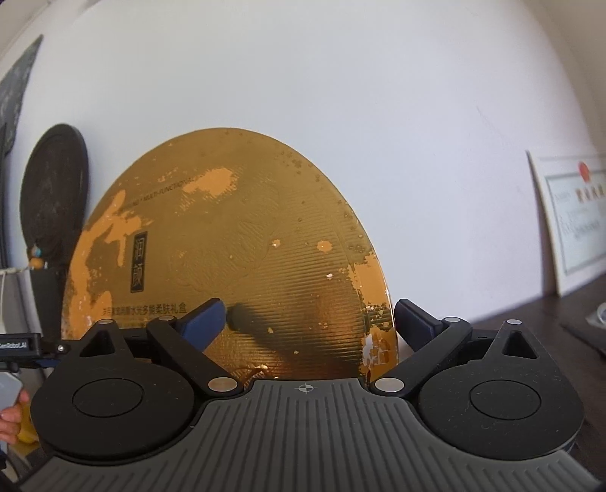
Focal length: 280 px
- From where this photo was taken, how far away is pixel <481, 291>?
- 0.493 m
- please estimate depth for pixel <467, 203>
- 0.499 m
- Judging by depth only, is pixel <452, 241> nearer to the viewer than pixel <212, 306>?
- no
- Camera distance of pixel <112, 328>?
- 0.076 m
